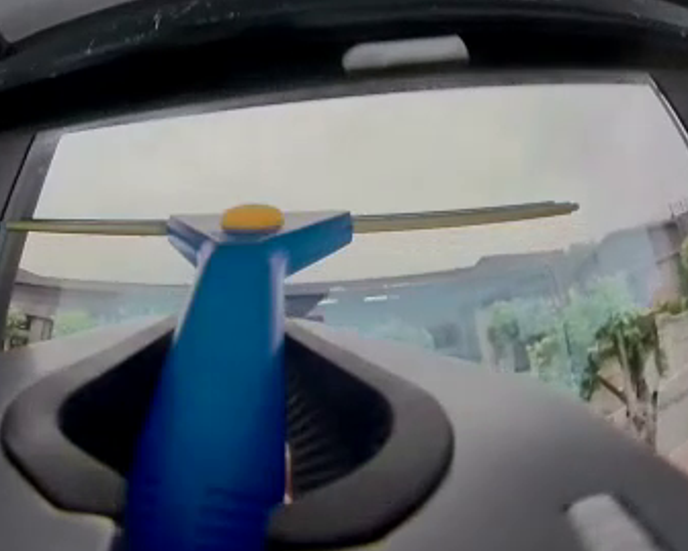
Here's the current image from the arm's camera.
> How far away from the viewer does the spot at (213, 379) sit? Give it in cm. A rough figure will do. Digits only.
8
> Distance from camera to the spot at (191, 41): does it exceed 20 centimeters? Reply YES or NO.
NO.
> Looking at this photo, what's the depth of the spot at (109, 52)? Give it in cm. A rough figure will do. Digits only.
11
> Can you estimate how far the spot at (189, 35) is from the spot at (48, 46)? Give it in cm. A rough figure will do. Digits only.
12
